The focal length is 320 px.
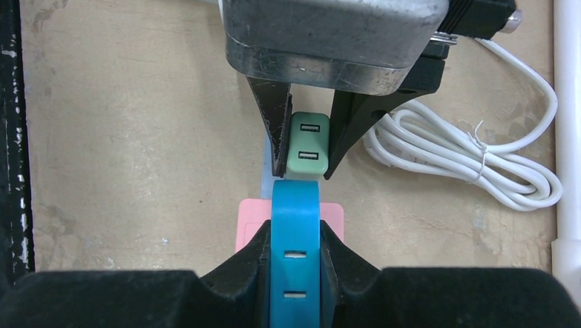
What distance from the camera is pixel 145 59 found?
287mm

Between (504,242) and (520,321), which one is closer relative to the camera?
(520,321)

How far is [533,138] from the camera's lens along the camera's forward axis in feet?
0.837

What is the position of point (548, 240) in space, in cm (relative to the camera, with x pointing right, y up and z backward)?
(22.3, -6.6, -26.8)

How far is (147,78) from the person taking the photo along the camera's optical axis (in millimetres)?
283

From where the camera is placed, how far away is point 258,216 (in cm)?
17.8

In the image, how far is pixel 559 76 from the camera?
286 mm

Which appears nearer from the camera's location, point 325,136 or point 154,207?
point 325,136

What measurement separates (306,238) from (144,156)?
206 millimetres

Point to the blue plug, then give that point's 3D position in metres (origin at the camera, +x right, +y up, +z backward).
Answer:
(294, 262), at (0.002, -0.032, -0.105)

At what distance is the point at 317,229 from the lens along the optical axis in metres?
0.109

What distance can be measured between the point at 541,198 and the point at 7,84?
0.457m

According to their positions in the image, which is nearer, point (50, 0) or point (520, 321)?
point (520, 321)

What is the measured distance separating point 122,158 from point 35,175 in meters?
0.068

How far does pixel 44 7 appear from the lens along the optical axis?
0.293 metres

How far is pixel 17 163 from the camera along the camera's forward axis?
10.25 inches

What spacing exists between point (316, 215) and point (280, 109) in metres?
0.071

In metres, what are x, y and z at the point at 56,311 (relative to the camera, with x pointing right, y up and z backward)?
(-0.023, -0.015, -0.032)

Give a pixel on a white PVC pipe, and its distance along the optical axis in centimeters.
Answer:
[574,118], 26.7 centimeters
